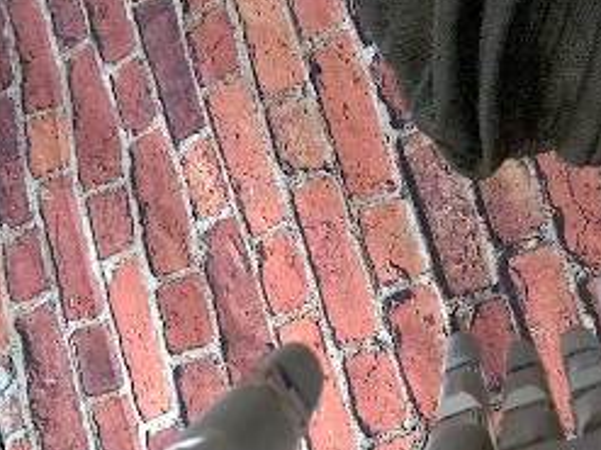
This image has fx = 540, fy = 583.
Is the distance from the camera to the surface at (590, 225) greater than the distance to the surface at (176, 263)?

no

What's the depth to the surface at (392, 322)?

58.7 centimetres

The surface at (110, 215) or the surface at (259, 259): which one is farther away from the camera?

the surface at (110, 215)

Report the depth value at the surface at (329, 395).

61.2 centimetres

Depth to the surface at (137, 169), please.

80.0 centimetres

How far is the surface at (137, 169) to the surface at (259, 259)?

21.3 centimetres

